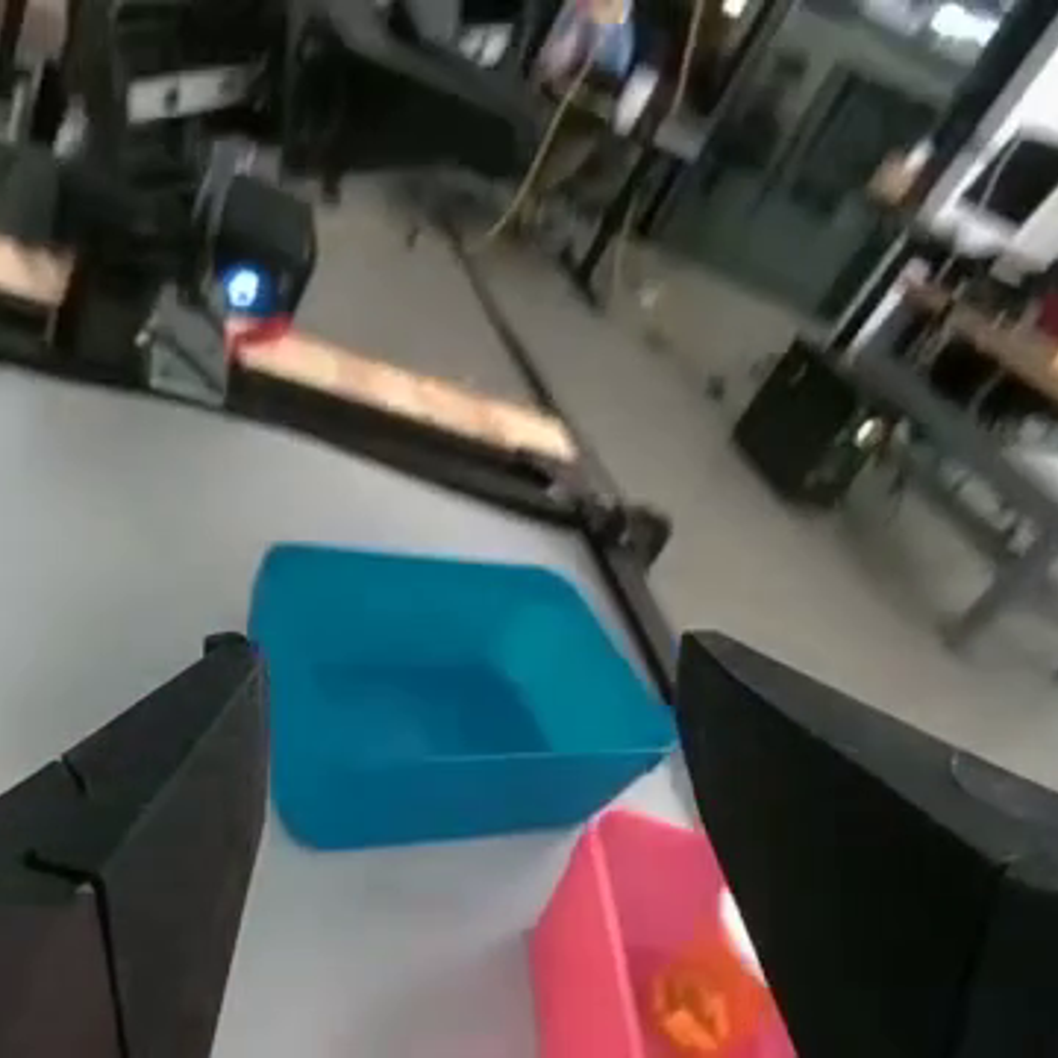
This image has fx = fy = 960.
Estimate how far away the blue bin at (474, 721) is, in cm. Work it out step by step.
True span ≈ 13.2 cm
Opposite edges: (450, 562), (476, 837)
Span in the image = sqrt((476 - 450)^2 + (837 - 562)^2) = 276 px
Depth = focal length * true span / span in the image = 960 * 13.2 / 276 = 45.9 cm
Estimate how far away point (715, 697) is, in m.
0.095
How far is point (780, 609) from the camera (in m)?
2.570
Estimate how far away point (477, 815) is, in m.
0.409
